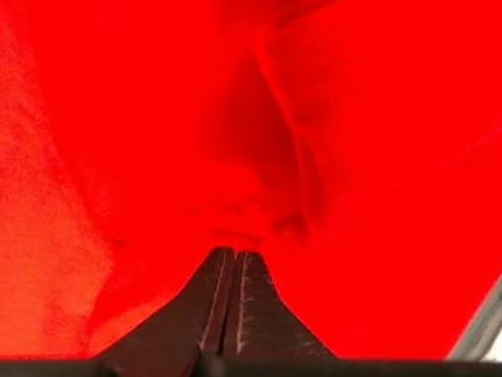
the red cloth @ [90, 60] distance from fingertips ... 63mm
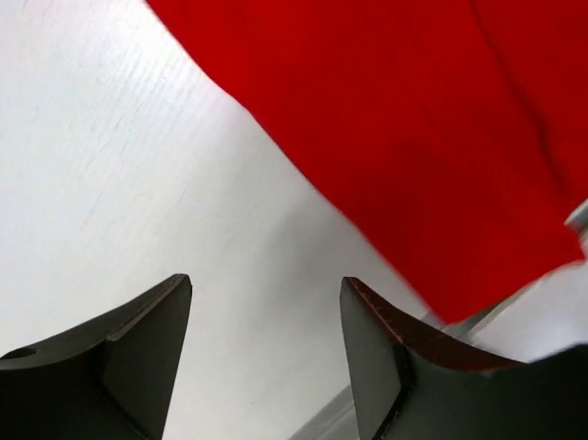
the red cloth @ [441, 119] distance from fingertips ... 135mm
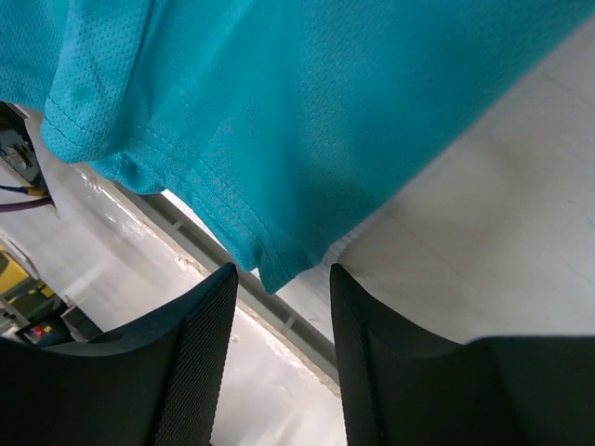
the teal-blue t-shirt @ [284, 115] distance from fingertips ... 64mm
